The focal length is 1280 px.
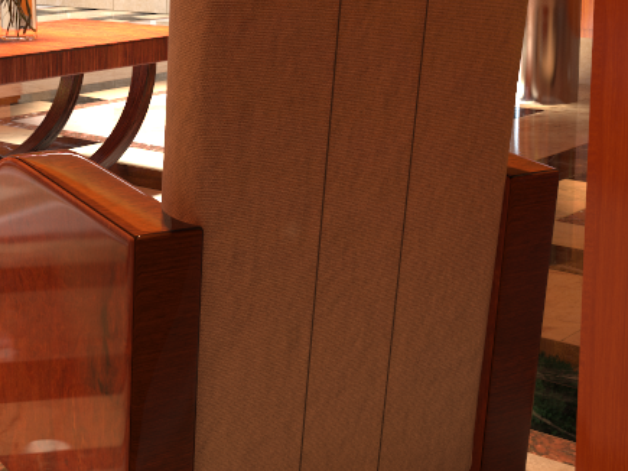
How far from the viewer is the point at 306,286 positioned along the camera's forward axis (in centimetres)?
181

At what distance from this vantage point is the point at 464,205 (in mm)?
1923

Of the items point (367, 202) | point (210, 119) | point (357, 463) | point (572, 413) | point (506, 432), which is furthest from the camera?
point (572, 413)

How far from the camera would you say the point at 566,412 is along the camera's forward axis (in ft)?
8.43

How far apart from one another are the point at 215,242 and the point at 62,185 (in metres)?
0.27

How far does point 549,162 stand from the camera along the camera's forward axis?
4.84 metres

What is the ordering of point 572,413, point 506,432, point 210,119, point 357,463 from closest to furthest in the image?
1. point 210,119
2. point 357,463
3. point 506,432
4. point 572,413

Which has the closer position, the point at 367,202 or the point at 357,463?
the point at 367,202

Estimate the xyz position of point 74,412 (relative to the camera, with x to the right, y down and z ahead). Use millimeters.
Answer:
(-348, 256, 1864)

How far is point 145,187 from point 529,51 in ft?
7.87

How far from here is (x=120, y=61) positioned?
402 cm

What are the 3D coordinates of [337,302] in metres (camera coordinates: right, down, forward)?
(0.03, 0.09, 1.85)

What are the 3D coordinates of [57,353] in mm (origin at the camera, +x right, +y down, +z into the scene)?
(-381, 174, 1892)

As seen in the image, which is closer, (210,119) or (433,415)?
(210,119)

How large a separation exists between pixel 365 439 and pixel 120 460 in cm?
41

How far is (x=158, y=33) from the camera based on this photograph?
13.9ft

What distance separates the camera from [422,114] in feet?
5.95

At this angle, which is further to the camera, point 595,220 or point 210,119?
point 210,119

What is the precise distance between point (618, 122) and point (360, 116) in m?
0.54

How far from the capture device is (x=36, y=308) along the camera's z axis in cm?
194

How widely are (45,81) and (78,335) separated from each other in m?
5.25

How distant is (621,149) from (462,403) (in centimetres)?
87

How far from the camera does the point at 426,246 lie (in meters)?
1.91
